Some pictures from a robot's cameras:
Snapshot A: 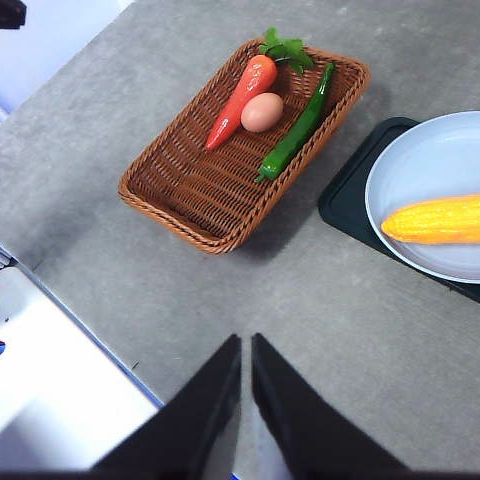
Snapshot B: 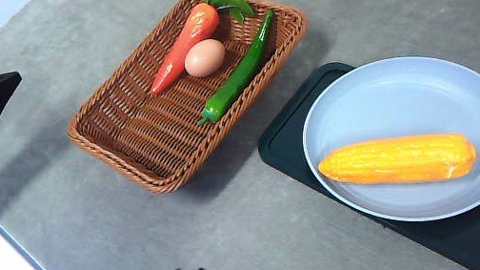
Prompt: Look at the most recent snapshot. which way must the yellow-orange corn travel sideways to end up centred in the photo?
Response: Left

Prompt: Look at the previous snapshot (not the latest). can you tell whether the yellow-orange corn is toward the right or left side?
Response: Right

